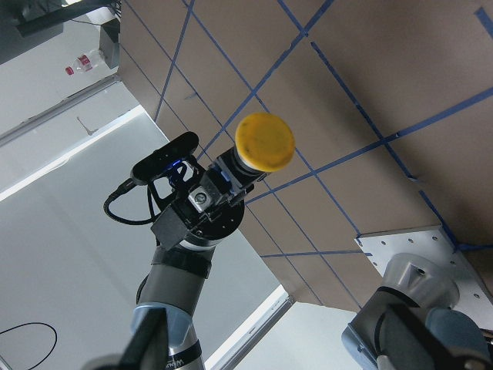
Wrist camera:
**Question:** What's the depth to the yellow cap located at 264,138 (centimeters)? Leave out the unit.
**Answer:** 22.6

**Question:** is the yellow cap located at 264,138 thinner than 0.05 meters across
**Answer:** yes

